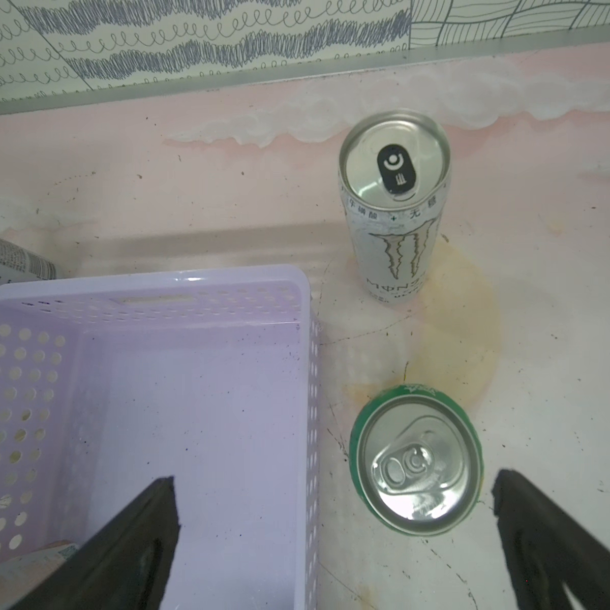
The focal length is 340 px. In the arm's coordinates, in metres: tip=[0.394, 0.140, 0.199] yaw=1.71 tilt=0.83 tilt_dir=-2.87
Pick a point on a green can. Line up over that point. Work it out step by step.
Green can: pixel (418, 458)
Going straight down, the gripper lands at: (356, 470)
Error right in the image ≈ 0.028 m
Error up in the image ≈ 0.005 m
Image right, in the arm's axes = (cos(yaw), sin(yaw)) = (cos(1.71), sin(1.71)) = (-0.139, 0.990)
Image up, in the arm's axes = (-sin(yaw), cos(yaw)) = (-0.990, -0.139)
Move = error right × image right + error up × image up = 0.028 × (-0.139, 0.990) + 0.005 × (-0.990, -0.139) = (-0.009, 0.027) m
Target = tip + move = (0.394, 0.140) + (-0.009, 0.027) = (0.385, 0.167) m
Distance to move = √((-0.009)² + 0.027²) = 0.028 m
Lined up already (within 0.02 m)? 0.028 ≥ 0.02, so no
